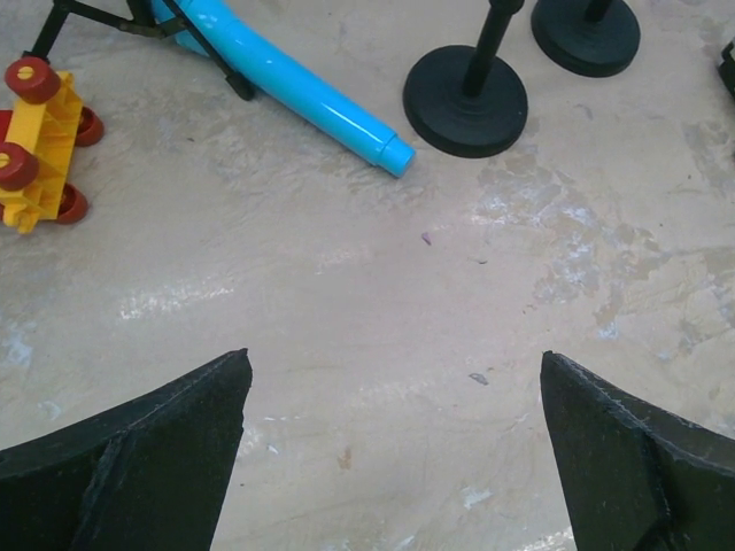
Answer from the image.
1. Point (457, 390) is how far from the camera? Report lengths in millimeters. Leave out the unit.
344
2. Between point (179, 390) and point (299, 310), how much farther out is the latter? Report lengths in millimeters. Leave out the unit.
245
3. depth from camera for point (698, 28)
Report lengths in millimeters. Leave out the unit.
486
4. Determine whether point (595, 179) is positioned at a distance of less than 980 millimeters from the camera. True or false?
True.
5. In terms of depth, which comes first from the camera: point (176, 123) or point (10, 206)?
point (10, 206)
